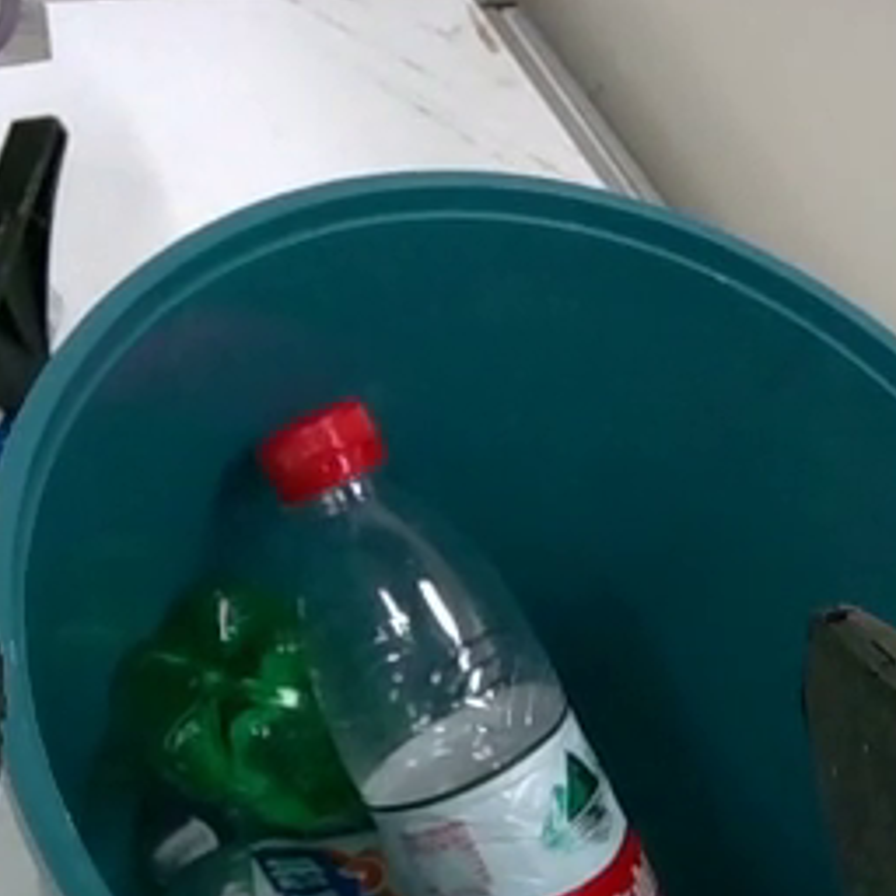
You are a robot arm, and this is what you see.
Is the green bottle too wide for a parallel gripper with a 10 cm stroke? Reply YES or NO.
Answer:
NO
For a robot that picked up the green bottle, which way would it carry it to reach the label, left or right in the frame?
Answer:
right
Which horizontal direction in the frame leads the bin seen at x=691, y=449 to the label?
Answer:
left
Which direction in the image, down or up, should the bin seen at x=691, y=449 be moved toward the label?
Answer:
down
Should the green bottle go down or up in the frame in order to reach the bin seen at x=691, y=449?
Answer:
up
